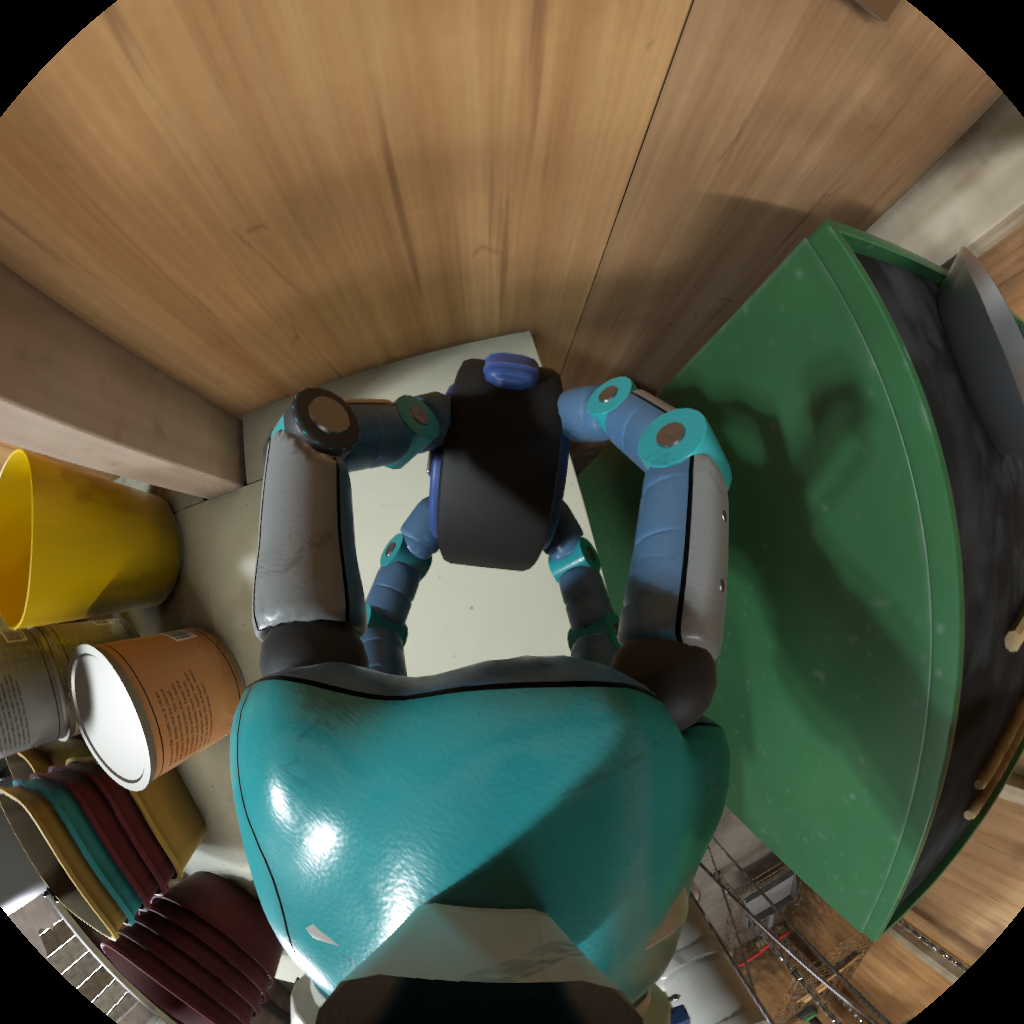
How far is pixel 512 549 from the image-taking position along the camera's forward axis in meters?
0.112

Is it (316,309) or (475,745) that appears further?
(316,309)

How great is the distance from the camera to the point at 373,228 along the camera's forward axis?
0.158m

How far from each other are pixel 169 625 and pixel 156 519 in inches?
4.20

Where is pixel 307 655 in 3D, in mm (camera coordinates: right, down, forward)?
(-25, 18, 41)

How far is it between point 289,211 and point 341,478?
0.172 metres

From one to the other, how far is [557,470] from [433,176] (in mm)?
161

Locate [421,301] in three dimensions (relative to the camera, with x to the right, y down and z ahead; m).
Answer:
(-0.062, -0.143, 0.234)

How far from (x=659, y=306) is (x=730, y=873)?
6.338 ft

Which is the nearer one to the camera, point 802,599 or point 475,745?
point 475,745

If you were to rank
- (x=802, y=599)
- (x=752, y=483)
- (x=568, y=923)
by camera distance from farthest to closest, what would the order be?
(x=752, y=483), (x=802, y=599), (x=568, y=923)

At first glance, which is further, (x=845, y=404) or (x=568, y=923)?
(x=845, y=404)

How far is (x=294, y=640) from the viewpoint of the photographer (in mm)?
42

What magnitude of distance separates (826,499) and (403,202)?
26.7cm

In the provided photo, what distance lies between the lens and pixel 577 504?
291 millimetres

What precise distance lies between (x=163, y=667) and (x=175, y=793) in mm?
206

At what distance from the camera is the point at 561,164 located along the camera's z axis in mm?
141

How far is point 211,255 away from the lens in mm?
126

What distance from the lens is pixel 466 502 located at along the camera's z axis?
10.3 cm

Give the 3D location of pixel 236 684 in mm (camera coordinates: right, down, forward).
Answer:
(-232, 145, 248)

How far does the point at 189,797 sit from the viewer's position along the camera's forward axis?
230 mm

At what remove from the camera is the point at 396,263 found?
191 millimetres

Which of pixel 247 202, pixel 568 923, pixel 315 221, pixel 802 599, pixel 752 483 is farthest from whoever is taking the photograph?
pixel 752 483
